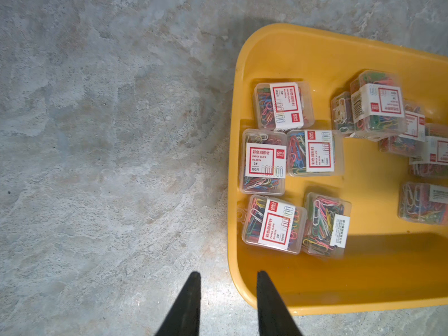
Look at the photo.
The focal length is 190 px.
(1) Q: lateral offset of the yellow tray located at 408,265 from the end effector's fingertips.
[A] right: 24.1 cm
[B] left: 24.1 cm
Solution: A
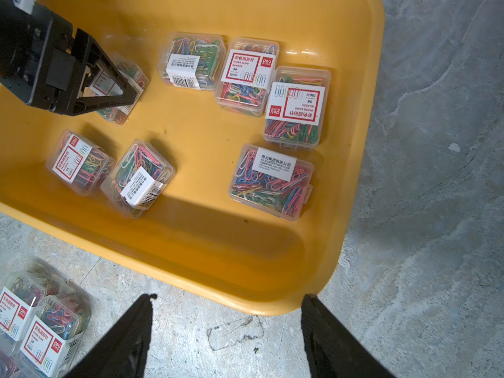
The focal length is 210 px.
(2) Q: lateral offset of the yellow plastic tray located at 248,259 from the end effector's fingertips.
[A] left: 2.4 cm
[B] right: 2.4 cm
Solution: B
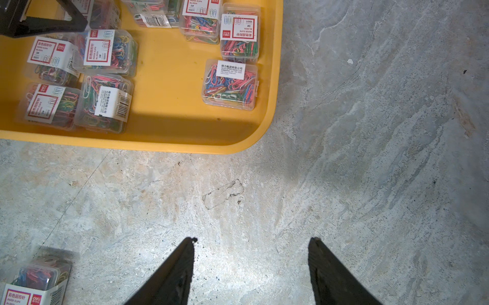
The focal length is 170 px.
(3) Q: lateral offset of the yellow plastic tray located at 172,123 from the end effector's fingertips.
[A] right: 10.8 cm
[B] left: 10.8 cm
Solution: B
